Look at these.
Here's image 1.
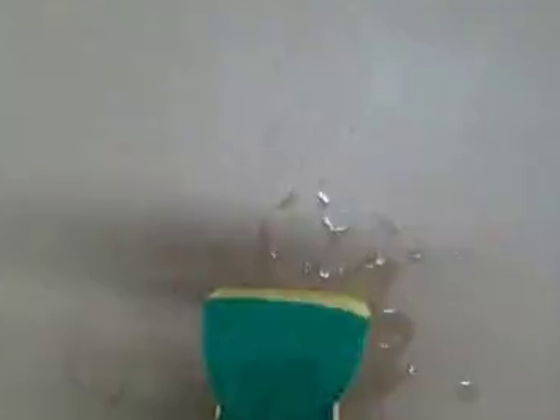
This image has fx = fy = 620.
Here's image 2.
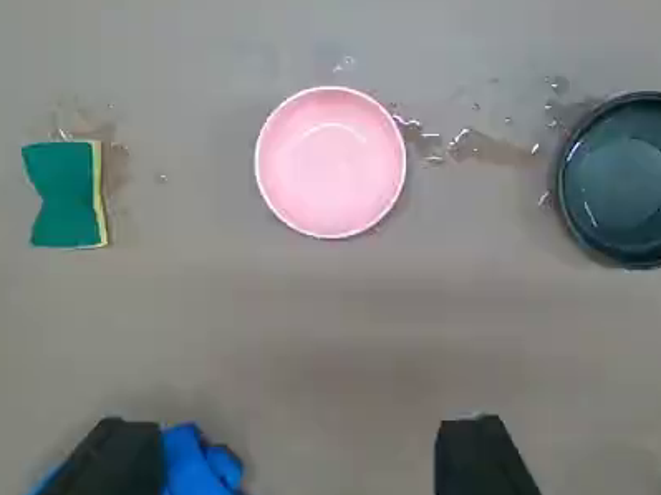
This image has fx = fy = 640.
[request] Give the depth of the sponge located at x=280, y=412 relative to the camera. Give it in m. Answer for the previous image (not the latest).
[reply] About 0.249 m
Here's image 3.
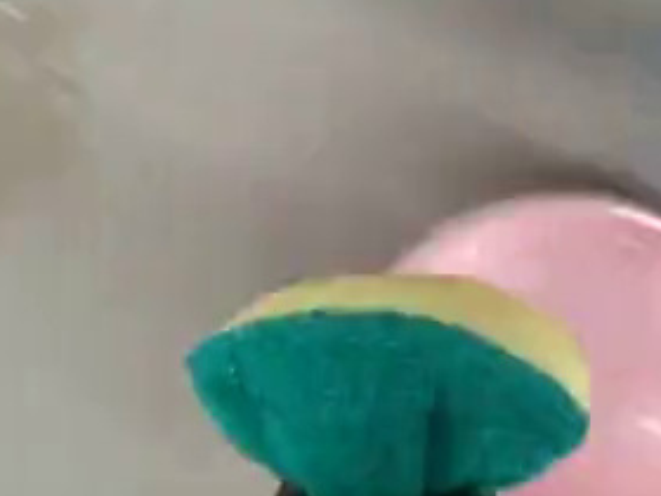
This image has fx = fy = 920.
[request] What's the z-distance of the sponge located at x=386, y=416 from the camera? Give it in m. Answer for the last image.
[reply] About 0.131 m
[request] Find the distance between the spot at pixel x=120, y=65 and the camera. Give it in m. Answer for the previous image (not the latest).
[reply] About 0.618 m
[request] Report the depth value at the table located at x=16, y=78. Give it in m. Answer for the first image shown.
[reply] About 0.272 m
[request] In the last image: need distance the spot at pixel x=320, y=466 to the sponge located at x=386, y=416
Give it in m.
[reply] About 0.012 m
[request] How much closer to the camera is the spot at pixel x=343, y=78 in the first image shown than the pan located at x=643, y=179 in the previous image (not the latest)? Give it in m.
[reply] 0.338 m
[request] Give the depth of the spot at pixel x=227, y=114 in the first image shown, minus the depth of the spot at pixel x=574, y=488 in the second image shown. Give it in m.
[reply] -0.391 m
